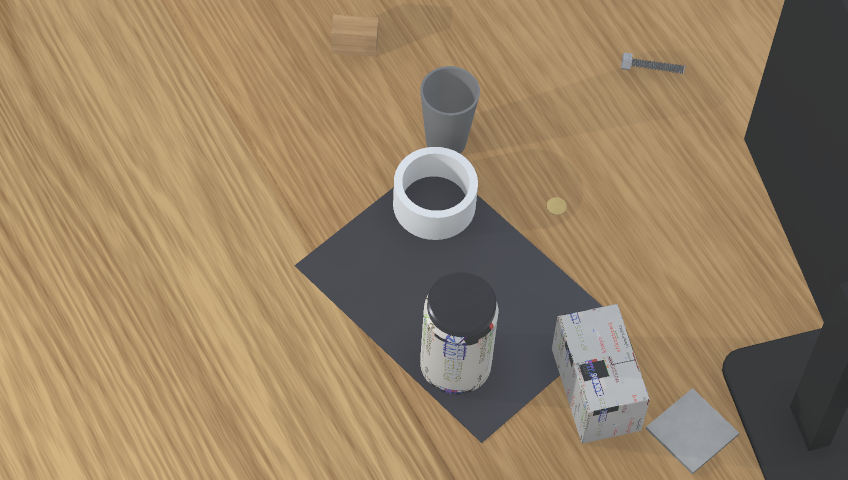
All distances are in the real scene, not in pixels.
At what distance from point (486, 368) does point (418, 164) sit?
27.2cm

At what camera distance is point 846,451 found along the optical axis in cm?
230.0

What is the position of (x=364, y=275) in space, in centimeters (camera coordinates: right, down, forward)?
(-6.7, 4.0, 240.1)

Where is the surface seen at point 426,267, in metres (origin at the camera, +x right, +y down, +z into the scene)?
(0.003, 0.031, 2.409)

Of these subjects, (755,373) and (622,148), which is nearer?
(755,373)

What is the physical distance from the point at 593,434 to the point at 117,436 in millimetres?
987

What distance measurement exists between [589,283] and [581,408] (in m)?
0.191

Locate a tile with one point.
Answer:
[692,431]

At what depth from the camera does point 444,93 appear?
8.072ft

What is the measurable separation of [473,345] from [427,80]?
0.351m

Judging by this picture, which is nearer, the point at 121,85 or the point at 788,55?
the point at 788,55

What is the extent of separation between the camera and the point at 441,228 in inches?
94.79

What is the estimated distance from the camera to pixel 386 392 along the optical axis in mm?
3107

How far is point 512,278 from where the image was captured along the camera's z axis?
2.406 meters

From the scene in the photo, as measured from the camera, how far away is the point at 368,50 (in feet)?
8.354

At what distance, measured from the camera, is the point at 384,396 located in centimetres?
310.3

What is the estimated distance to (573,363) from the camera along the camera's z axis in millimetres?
2267

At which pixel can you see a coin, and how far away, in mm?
(556,206), 2456 mm

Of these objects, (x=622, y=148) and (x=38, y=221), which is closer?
(x=622, y=148)
